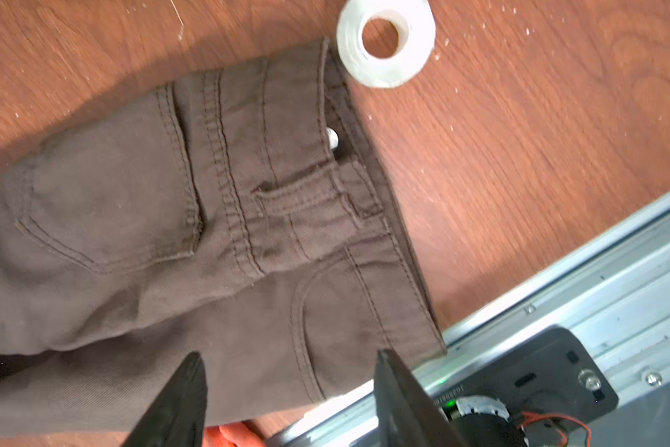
In the wrist view, the vertical jog that puts the tool tip in line with the tape roll seen at [385, 33] is 0.067 meters up.
The along-axis distance from the fingertips to the tape roll seen at [385, 33] works out to 0.168 meters.
The lateral offset of the tape roll seen at [385, 33] from the gripper fingertips is 0.053 meters to the right.
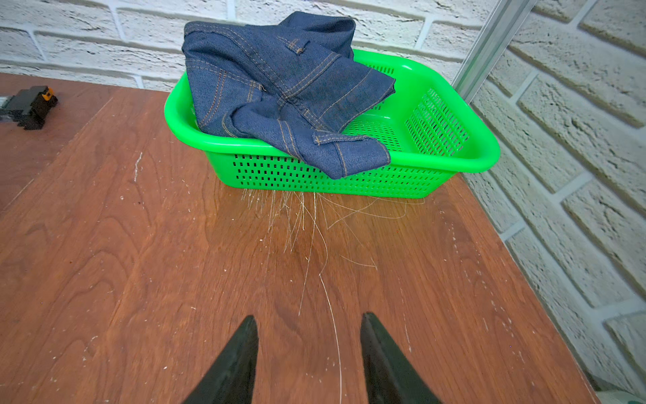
In the wrist view, the vertical jog that puts the tool tip in line with the green basket seen at [482, 157] is 0.017 meters up.
The along-axis distance from the fingertips to the green basket seen at [482, 157] works out to 0.176 meters.
The lateral offset of the green basket seen at [482, 157] from the gripper fingertips is 0.178 meters to the right.
